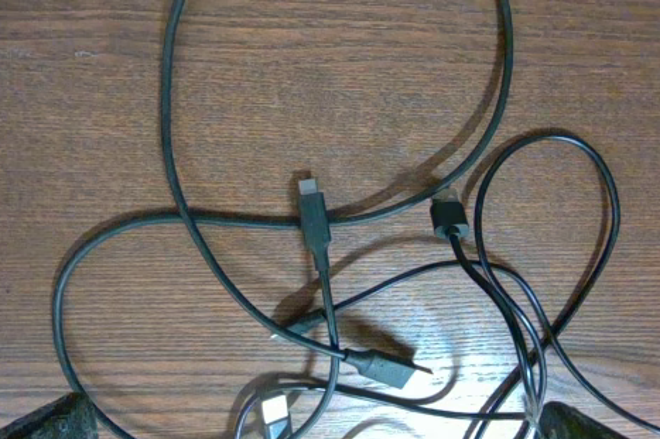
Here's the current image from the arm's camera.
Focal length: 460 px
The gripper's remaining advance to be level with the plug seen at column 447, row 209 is 12.4 centimeters.
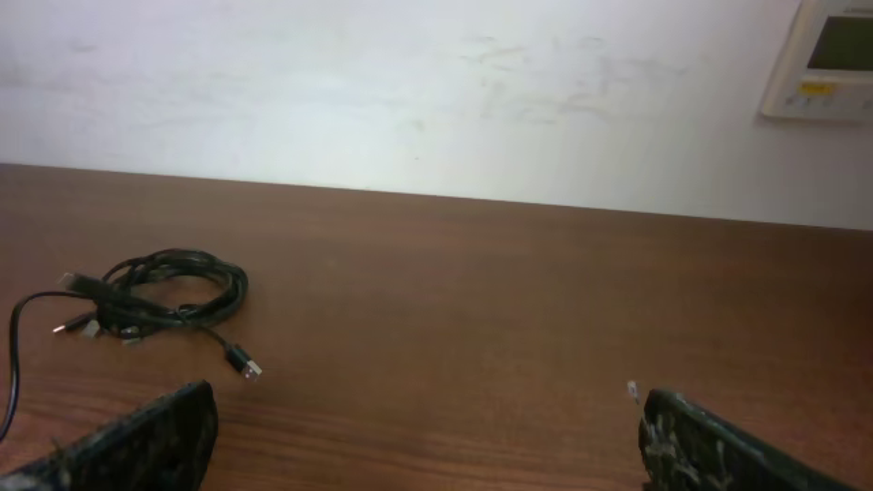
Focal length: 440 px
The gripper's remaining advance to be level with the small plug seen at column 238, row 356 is 19.6 centimeters.
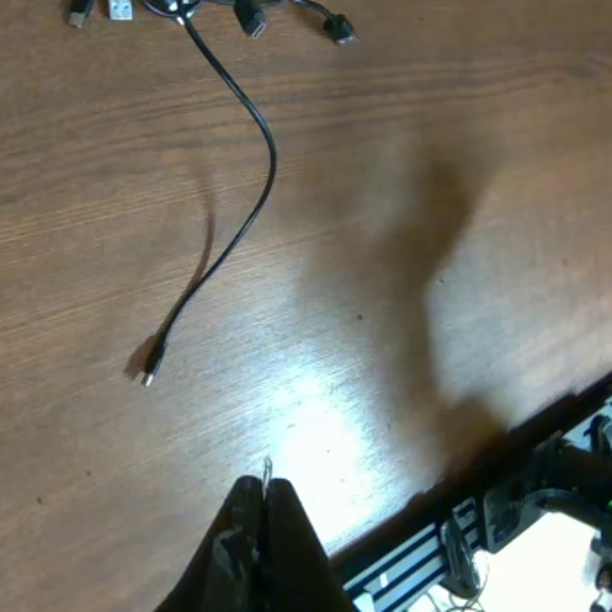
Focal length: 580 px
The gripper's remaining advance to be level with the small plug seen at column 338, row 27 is 34.4 centimeters.
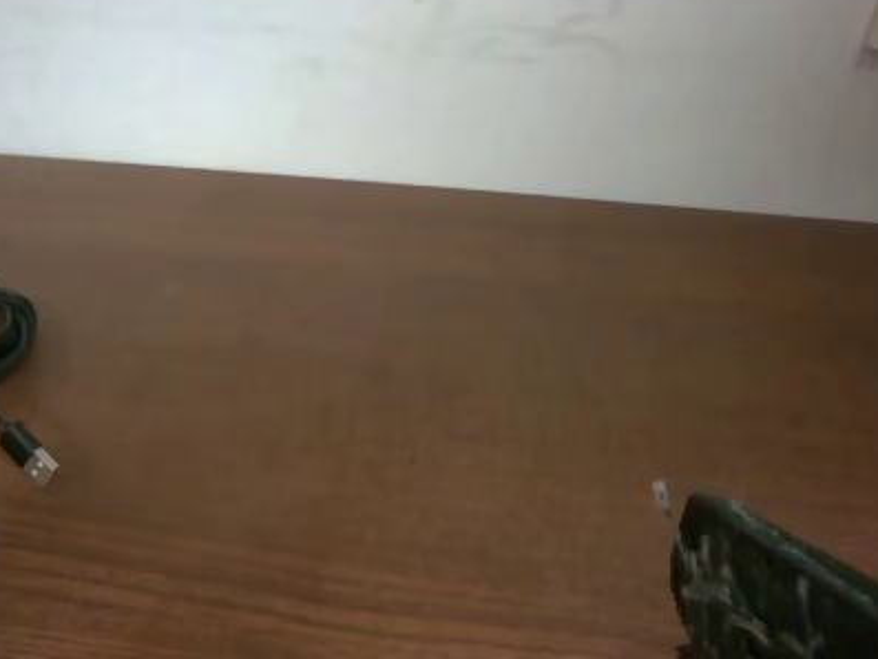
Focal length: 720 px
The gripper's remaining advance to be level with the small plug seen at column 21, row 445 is 18.9 centimeters.
